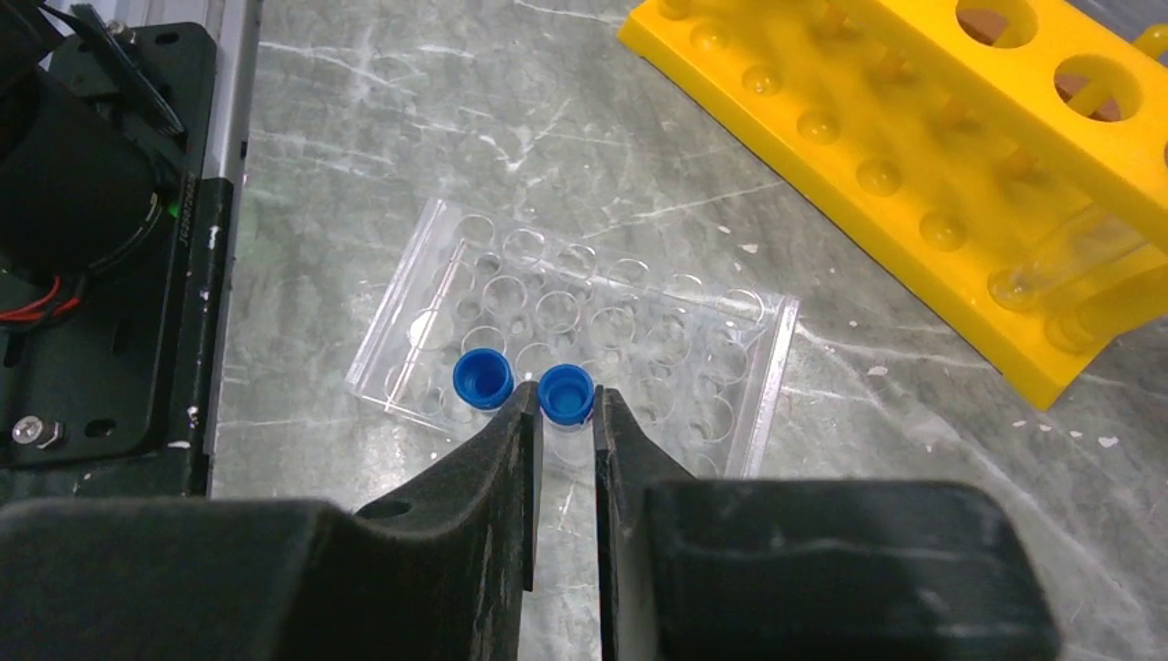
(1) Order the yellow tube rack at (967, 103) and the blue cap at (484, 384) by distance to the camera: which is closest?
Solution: the blue cap
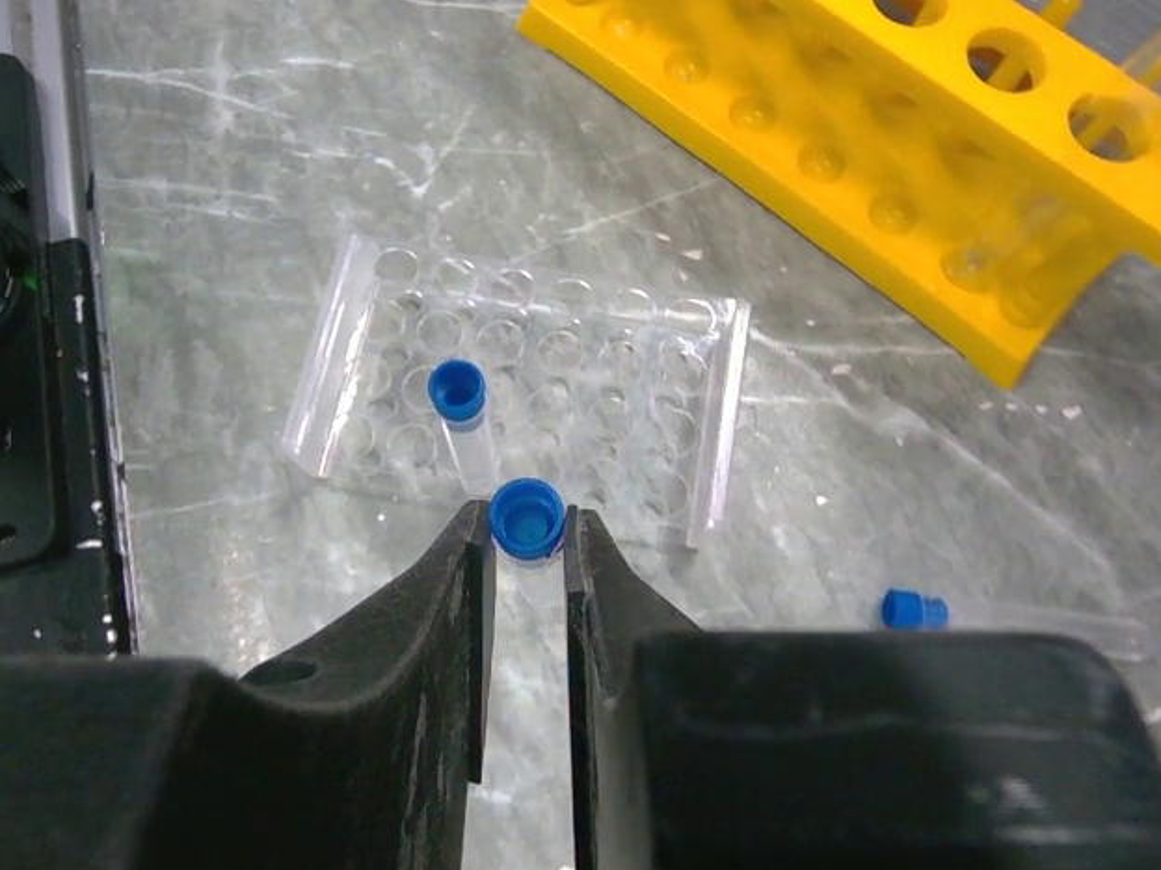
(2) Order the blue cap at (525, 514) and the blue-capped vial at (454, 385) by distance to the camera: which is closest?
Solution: the blue cap
